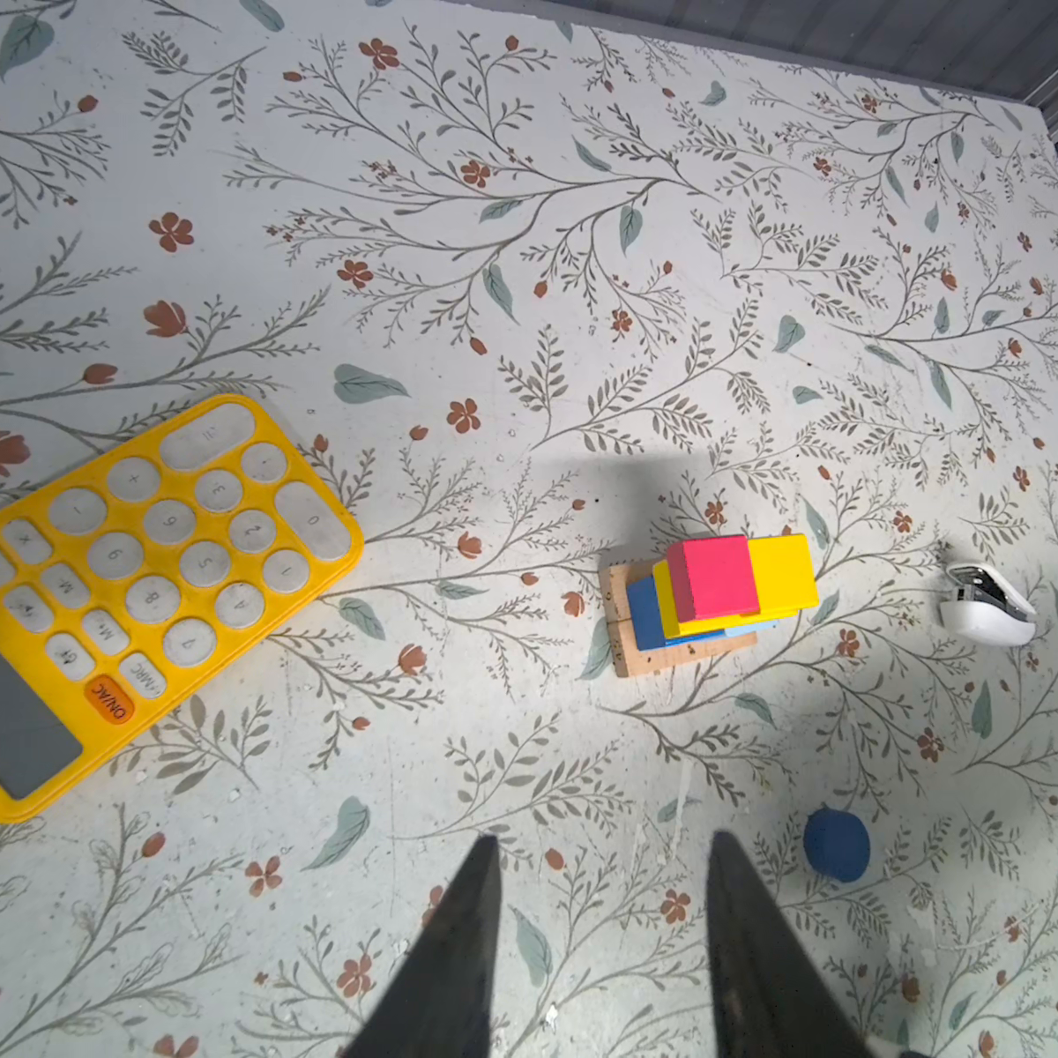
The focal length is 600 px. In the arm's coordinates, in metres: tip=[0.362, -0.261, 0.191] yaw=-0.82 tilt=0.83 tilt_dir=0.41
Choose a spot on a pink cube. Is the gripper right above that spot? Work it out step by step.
Pink cube: pixel (713, 578)
Going straight down, the gripper lands at: (452, 783)
Error right in the picture: about 0.085 m
Error up in the picture: about 0.072 m
Picture right, in the arm's axes = (cos(yaw), sin(yaw)) = (cos(-0.82), sin(-0.82)) = (0.682, -0.731)
Picture up, in the arm's axes = (-sin(yaw), cos(yaw)) = (0.731, 0.682)
Move = error right * picture right + error up * picture up = 0.085 * (0.682, -0.731) + 0.072 * (0.731, 0.682) = (0.111, -0.013) m
Target = tip + move = (0.362, -0.261) + (0.111, -0.013) = (0.473, -0.274) m
Length of the move = sqrt(0.111^2 + (-0.013)^2) = 0.112 m
Lined up (within 0.02 m)? 0.112 >= 0.02, so no
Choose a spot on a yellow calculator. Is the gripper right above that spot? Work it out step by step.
Yellow calculator: pixel (93, 596)
Going straight down, the gripper lands at: (452, 783)
Error right in the picture: about -0.131 m
Error up in the picture: about 0.063 m
Picture right, in the arm's axes = (cos(yaw), sin(yaw)) = (cos(-0.82), sin(-0.82)) = (0.682, -0.731)
Picture up, in the arm's axes = (-sin(yaw), cos(yaw)) = (0.731, 0.682)
Move = error right * picture right + error up * picture up = -0.131 * (0.682, -0.731) + 0.063 * (0.731, 0.682) = (-0.043, 0.139) m
Target = tip + move = (0.362, -0.261) + (-0.043, 0.139) = (0.319, -0.122) m
Length of the move = sqrt((-0.043)^2 + 0.139^2) = 0.145 m
Lined up (within 0.02 m)? 0.145 >= 0.02, so no
